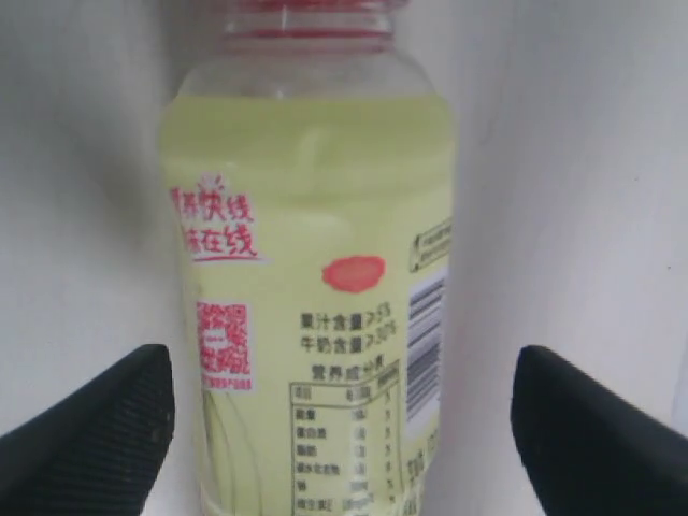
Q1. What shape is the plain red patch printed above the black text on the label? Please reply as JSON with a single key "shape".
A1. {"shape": "oval"}

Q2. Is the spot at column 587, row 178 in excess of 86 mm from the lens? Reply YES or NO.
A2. YES.

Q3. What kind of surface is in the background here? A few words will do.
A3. A plain, whitish surface

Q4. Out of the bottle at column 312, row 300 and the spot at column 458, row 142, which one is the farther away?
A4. The spot at column 458, row 142.

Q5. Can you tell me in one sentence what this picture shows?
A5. A plastic bottle with a pale yellow-green label printed in Chinese and a reddish cap lies on a plain whitish surface, with two dark gripper fingers reaching in from the lower corners.

